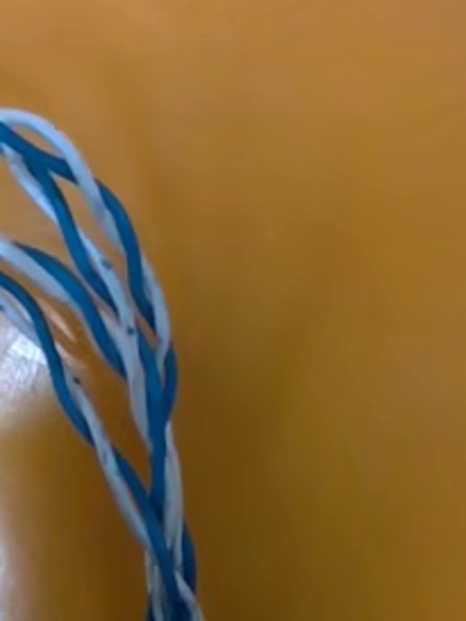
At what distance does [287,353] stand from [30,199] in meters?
0.025

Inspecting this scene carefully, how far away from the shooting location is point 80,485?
0.083m

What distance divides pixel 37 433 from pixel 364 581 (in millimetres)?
34

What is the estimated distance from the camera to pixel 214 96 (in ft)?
0.238

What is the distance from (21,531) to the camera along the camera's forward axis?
0.085 meters

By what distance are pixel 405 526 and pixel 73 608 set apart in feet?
0.111

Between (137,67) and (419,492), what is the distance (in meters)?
0.043

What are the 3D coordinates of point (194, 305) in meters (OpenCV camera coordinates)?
(-0.003, 0.000, 0.077)

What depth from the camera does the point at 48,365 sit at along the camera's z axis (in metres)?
0.080

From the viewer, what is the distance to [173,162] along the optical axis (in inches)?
2.92

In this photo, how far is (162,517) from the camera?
8.1cm

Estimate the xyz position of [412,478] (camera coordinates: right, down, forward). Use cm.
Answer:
(1.6, 1.5, 7.9)

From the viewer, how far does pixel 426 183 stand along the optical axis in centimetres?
7.3

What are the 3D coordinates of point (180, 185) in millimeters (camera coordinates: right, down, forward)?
(-4, -10, 74)

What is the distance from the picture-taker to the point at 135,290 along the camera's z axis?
0.076m

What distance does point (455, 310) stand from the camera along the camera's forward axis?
7.5 centimetres

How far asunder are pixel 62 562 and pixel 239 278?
33 mm
